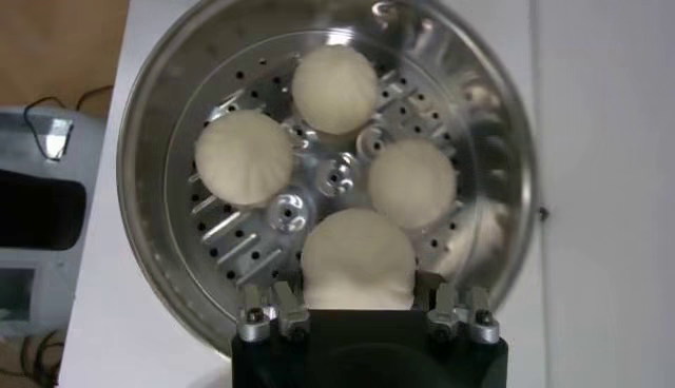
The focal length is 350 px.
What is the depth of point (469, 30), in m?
0.269
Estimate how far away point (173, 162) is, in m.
0.280
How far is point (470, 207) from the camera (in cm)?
31.7
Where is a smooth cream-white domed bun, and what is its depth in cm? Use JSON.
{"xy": [243, 149], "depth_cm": 24.7}
